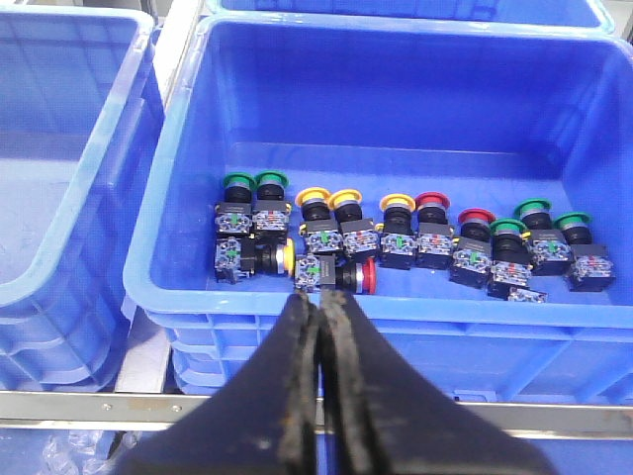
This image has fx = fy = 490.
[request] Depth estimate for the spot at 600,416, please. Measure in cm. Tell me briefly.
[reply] Looks like 40.0 cm.
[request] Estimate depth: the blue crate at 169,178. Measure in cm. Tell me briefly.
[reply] Maybe 34.0 cm.
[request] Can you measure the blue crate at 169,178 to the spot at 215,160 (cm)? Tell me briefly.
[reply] Close to 15.8 cm.
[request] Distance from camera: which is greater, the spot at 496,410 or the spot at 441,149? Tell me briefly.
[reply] The spot at 441,149.
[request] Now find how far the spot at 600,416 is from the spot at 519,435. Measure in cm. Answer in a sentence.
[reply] It's about 7.1 cm.
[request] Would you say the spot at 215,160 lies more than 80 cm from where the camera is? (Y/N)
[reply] N
